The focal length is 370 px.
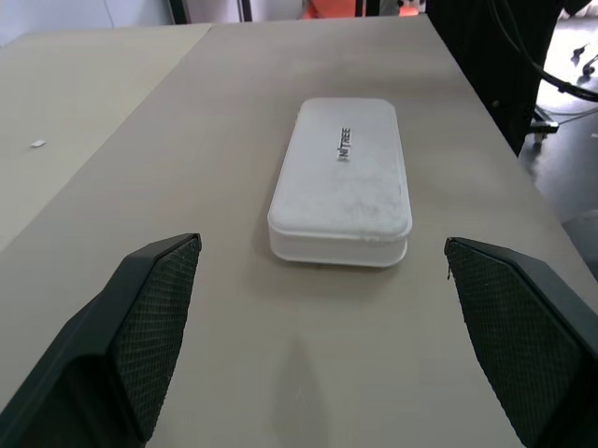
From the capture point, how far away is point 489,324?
8.1 cm

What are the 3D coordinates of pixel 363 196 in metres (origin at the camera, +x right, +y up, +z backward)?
(0.040, 0.018, -0.226)

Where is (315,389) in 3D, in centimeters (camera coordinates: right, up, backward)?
(0.7, -7.2, -16.1)

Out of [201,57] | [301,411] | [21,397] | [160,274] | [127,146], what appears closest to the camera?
[21,397]

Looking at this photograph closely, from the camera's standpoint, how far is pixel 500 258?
0.257 feet

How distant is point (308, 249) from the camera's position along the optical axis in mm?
212

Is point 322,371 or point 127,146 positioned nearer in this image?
point 322,371

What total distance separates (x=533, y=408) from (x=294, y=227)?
0.500ft

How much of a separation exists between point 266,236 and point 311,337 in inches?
3.14

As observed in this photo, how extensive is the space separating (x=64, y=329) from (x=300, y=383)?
12.2cm

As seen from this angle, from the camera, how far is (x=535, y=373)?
2.59 inches

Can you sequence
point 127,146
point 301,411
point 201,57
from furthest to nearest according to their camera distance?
point 201,57 > point 127,146 > point 301,411

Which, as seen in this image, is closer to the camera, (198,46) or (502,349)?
(502,349)

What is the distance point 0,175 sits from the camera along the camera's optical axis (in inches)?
13.18

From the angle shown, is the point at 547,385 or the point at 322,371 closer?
the point at 547,385

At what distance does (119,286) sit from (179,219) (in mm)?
199

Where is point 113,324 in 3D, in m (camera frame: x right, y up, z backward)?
(-0.030, -0.016, -0.060)

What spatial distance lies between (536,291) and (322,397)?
0.115 meters

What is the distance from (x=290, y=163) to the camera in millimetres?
256

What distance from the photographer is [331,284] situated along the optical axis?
20.2cm

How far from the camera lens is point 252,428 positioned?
14.8cm

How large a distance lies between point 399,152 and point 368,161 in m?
0.027

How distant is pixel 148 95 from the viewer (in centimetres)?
45.7
